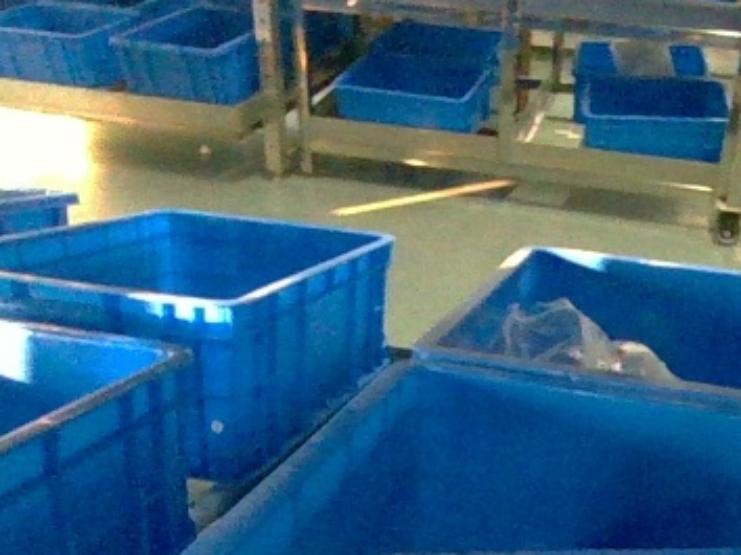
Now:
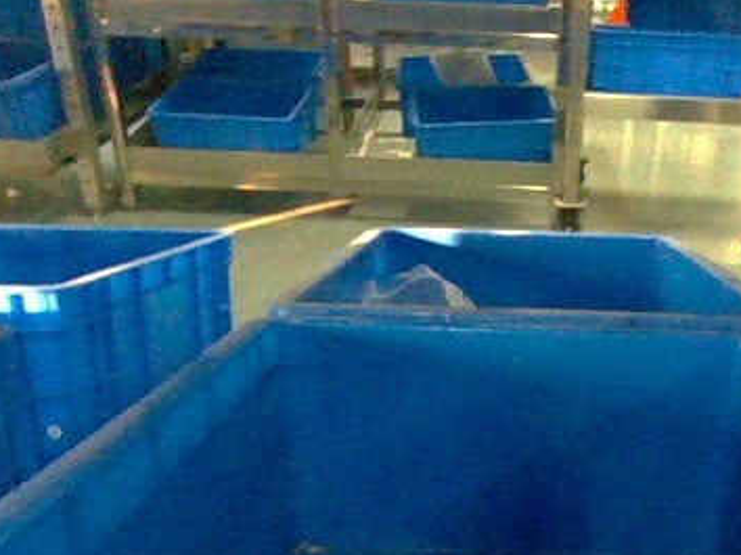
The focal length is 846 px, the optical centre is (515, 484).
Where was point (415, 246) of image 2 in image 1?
[562, 267]
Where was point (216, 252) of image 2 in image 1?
[376, 257]
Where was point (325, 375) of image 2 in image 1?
[456, 420]
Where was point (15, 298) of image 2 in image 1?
[198, 310]
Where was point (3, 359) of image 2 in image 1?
[182, 379]
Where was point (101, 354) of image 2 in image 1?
[264, 362]
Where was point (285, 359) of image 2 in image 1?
[422, 401]
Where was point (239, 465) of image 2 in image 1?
[369, 504]
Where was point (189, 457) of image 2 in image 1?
[326, 507]
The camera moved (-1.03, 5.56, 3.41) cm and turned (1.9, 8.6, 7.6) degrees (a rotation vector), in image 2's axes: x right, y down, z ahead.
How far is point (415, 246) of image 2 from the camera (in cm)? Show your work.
Same point in image 1: (562, 267)
Lens distortion: small
Corrected for the turn = (562, 267) rotated by (-1.9, -8.6, -7.6) degrees = (408, 300)
Parallax in y = 300 − 246 = 54 px
Pixels from centre = 300 − 484 = -184 px
Depth = (focal length × move down − pixels from centre × move ahead) / parallax = (846 × 5.56 − (-184) × 3.41) / 54 = (4703.76 − (-627.44)) / 54 = 5331.2 / 54 = 98.7 cm
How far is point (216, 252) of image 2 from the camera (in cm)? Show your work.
Same point in image 1: (376, 257)
Lens distortion: small
Corrected for the turn = (376, 257) rotated by (-1.9, -8.6, -7.6) degrees = (215, 308)
Parallax in y = 308 − 252 = 56 px
Pixels from centre = 308 − 484 = -176 px
Depth = (focal length × move down − pixels from centre × move ahead) / parallax = (846 × 5.56 − (-176) × 3.41) / 56 = (4703.76 − (-600.16)) / 56 = 5303.92 / 56 = 94.7 cm
